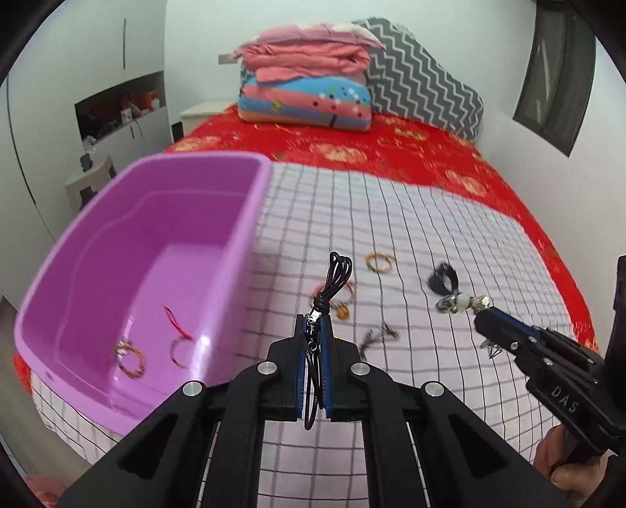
Query: the depth at the point at x=296, y=203?
Result: ~55.8 centimeters
Query: Estimate the distance that separates the point at x=394, y=283 and the point at x=419, y=368.
Result: ~16.6 centimeters
Query: How far is the point at x=463, y=87 from where the picture was taken?
Result: ~115.1 centimeters
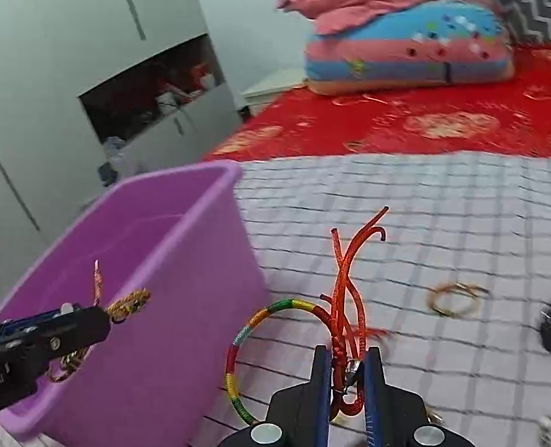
Query: the depth at the point at x=65, y=53?
Result: ~154.4 centimeters
Query: Estimate the distance that separates the point at x=141, y=107 and the point at x=65, y=53.
Result: ~64.6 centimeters
Query: How far is the point at x=476, y=278 from where the picture was taken?
Result: ~40.9 centimeters
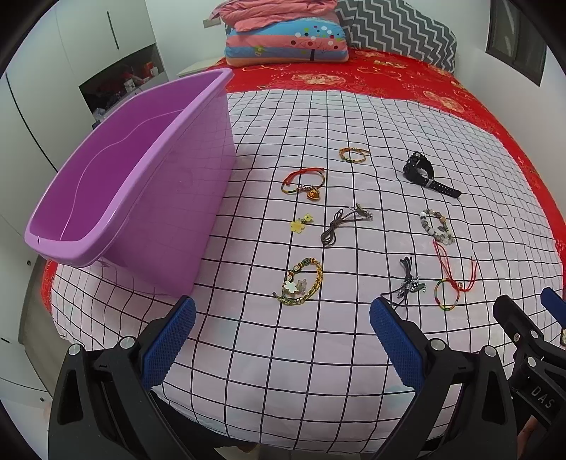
Query: the depth at the point at x=168, y=263?
Result: ~20.9 centimeters
Query: Estimate the distance that separates the point at x=387, y=193 and the point at x=378, y=307.
Result: ~29.2 centimeters
Query: How far is the point at x=434, y=187 from where the picture was taken?
Result: ~33.9 centimeters
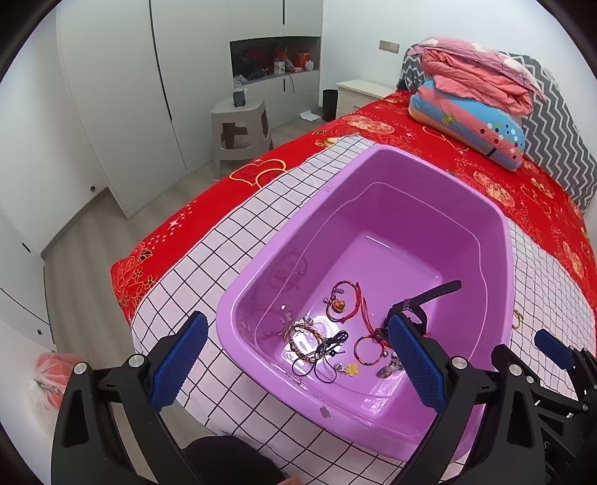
Query: the depth at the point at x=109, y=166?
Result: ~89.8 centimeters
Query: Estimate the distance that separates the point at x=393, y=369 and the point at x=465, y=306.
Result: ~14.3 centimeters
Query: How far is the point at x=393, y=369 from where the picture was taken?
Result: ~29.1 centimeters
